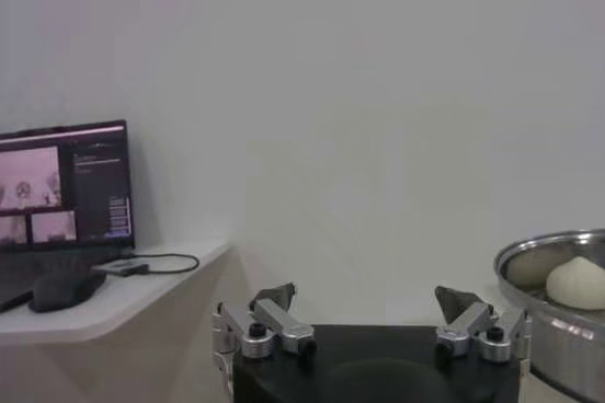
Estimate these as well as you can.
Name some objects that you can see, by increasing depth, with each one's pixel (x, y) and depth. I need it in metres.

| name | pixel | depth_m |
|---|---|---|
| black computer mouse | [55, 291] | 0.449 |
| black laptop | [66, 196] | 0.714 |

